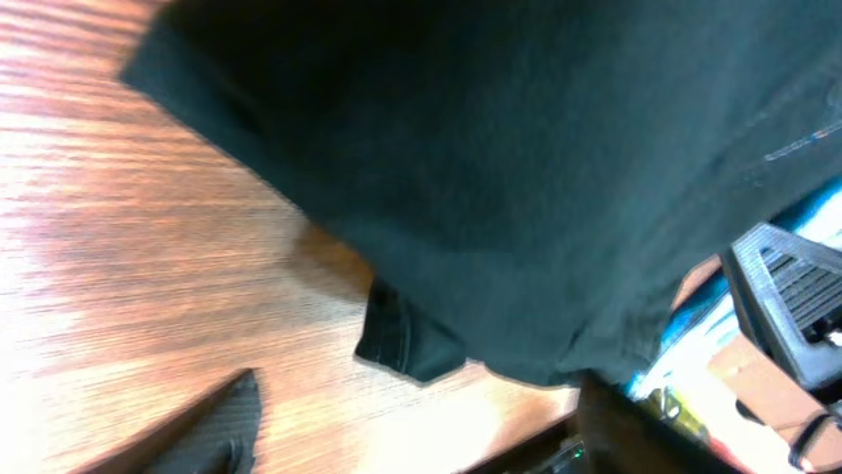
how much further forward from the jaw tips to the fabric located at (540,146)
In centimetres, please.
Answer: 3.0
Would the jaws have to travel up or down in the wrist-cam image to be aimed directly at the fabric?
Answer: up
If I wanted my jaws lined up with the fabric, how far would I slide sideways, in centimetres? Use signs: + is left.
Answer: -2.9
